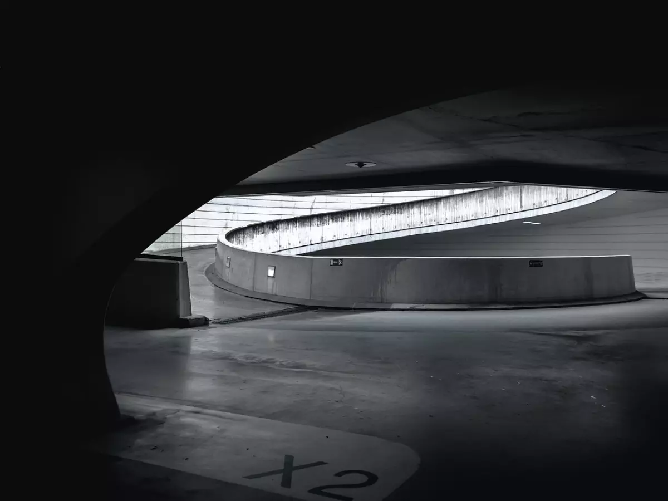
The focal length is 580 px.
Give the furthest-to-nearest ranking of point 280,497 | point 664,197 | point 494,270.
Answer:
point 664,197
point 494,270
point 280,497

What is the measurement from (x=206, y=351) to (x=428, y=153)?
4.77 meters

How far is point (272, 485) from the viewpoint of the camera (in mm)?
3812

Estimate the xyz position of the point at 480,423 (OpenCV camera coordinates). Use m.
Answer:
(1.30, 1.54, 5.20)

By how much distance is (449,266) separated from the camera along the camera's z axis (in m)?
14.3

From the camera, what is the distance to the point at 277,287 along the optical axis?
15789 millimetres

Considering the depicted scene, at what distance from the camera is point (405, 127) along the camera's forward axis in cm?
773

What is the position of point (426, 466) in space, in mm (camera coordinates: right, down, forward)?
(661, 1543, 4156)

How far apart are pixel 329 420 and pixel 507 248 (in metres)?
23.9

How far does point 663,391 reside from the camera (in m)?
6.22

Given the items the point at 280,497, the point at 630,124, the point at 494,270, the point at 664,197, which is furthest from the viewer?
the point at 664,197

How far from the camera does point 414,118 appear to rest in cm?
723

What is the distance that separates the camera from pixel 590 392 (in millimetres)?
6219

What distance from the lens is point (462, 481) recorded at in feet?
12.8

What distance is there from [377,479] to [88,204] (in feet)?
9.37

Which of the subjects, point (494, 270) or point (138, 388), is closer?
point (138, 388)

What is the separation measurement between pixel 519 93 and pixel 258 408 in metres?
4.12

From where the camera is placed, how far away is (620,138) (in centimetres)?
839

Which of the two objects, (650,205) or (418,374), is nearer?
(418,374)

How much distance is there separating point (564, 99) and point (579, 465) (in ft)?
12.5

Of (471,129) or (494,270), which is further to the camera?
(494,270)

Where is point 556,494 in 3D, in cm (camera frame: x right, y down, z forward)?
(141, 154, 368)

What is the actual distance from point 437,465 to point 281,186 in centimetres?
1056
